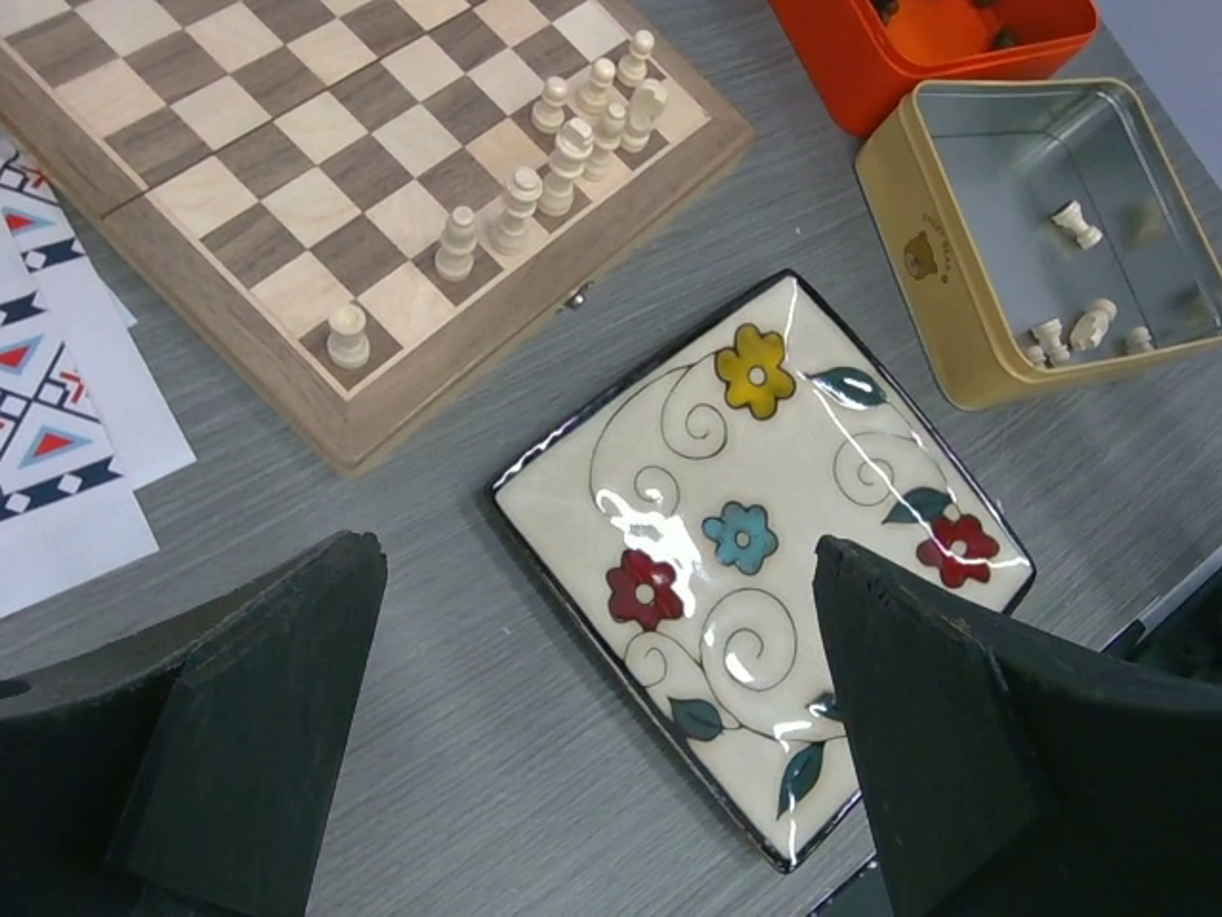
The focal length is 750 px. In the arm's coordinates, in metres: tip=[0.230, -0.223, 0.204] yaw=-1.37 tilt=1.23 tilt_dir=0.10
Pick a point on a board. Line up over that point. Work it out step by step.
Board: pixel (273, 153)
Spot straight below the gripper: (477, 645)
Offset right in the image ≈ -0.105 m
Offset up in the image ≈ 0.206 m
Image right, in the arm's axes = (cos(yaw), sin(yaw)) = (cos(-1.37), sin(-1.37)) = (0.199, -0.980)
Image up, in the arm's axes = (-sin(yaw), cos(yaw)) = (0.980, 0.199)
Move = offset right * image right + offset up * image up = -0.105 * (0.199, -0.980) + 0.206 * (0.980, 0.199) = (0.181, 0.144) m
Target = tip + move = (0.230, -0.223) + (0.181, 0.144) = (0.411, -0.079) m
Distance to move = sqrt(0.181^2 + 0.144^2) = 0.231 m
Lined up already (within 0.02 m)? 0.231 >= 0.02, so no
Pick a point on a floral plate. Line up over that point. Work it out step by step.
Floral plate: pixel (676, 505)
Spot straight below the gripper: (477, 645)
Offset right in the image ≈ 0.088 m
Offset up in the image ≈ 0.065 m
Image right, in the arm's axes = (cos(yaw), sin(yaw)) = (cos(-1.37), sin(-1.37)) = (0.199, -0.980)
Image up, in the arm's axes = (-sin(yaw), cos(yaw)) = (0.980, 0.199)
Move = offset right * image right + offset up * image up = 0.088 * (0.199, -0.980) + 0.065 * (0.980, 0.199) = (0.081, -0.073) m
Target = tip + move = (0.230, -0.223) + (0.081, -0.073) = (0.311, -0.296) m
Distance to move = sqrt(0.081^2 + (-0.073)^2) = 0.109 m
Lined up already (within 0.02 m)? 0.109 >= 0.02, so no
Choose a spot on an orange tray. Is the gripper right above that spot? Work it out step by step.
Orange tray: pixel (863, 62)
Spot straight below the gripper: (477, 645)
Offset right in the image ≈ 0.199 m
Offset up in the image ≈ 0.330 m
Image right, in the arm's axes = (cos(yaw), sin(yaw)) = (cos(-1.37), sin(-1.37)) = (0.199, -0.980)
Image up, in the arm's axes = (-sin(yaw), cos(yaw)) = (0.980, 0.199)
Move = offset right * image right + offset up * image up = 0.199 * (0.199, -0.980) + 0.330 * (0.980, 0.199) = (0.363, -0.129) m
Target = tip + move = (0.230, -0.223) + (0.363, -0.129) = (0.593, -0.352) m
Distance to move = sqrt(0.363^2 + (-0.129)^2) = 0.385 m
Lined up (within 0.02 m)? 0.385 >= 0.02, so no
